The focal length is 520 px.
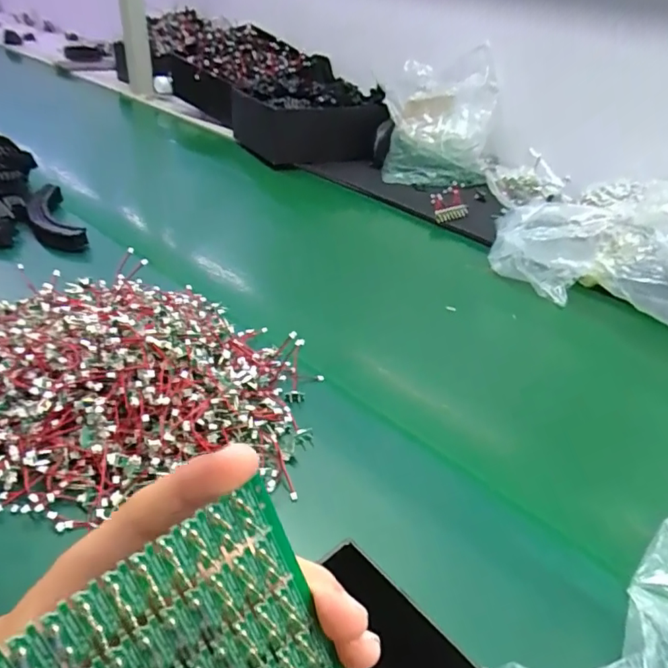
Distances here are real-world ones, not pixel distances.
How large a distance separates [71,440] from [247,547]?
25.2 centimetres

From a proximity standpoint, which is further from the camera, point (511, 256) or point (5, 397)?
point (511, 256)

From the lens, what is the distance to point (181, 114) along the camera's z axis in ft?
3.77

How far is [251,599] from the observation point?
0.15 m

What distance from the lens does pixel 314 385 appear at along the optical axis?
453 mm

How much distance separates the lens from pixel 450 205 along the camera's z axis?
81.5 centimetres

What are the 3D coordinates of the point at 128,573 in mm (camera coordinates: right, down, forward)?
(-52, 60, 128)

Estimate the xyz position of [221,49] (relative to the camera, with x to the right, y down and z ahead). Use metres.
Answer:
(-0.230, -0.579, 1.091)

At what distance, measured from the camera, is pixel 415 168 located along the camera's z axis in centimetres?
94.5

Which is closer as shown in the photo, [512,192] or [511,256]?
[511,256]

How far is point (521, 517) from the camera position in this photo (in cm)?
38.9

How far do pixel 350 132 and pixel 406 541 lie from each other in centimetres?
88.7

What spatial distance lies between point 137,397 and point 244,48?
3.313ft

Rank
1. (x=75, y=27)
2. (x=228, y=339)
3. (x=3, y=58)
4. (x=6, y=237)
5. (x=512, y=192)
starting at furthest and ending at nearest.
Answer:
(x=75, y=27) → (x=3, y=58) → (x=512, y=192) → (x=6, y=237) → (x=228, y=339)

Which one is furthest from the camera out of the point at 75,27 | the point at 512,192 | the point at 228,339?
the point at 75,27

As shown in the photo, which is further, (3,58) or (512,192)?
(3,58)

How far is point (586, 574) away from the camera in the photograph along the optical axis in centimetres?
35.8

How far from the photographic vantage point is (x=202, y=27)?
136.8 centimetres

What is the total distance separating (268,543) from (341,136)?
1022 mm

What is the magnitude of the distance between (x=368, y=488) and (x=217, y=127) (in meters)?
0.88

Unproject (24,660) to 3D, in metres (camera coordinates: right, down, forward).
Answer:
(-0.070, 0.074, 0.113)

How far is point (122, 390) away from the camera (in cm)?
36.0

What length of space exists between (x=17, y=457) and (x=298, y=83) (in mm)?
836
